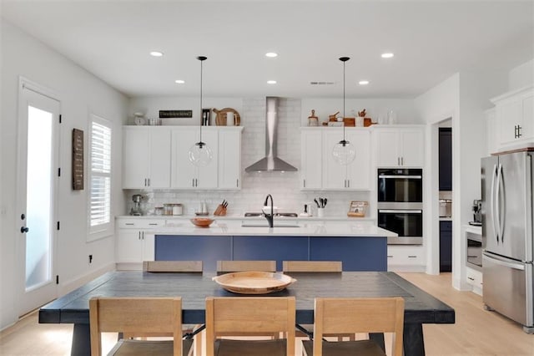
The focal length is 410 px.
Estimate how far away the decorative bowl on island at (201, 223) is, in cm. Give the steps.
Opposite edges: (191, 220), (213, 220)
True span ≈ 25.1 cm
Apparent span = 213 - 191 = 22 px
Depth = focal length * true span / apparent span = 410 * 25.1 / 22 = 467.8 cm
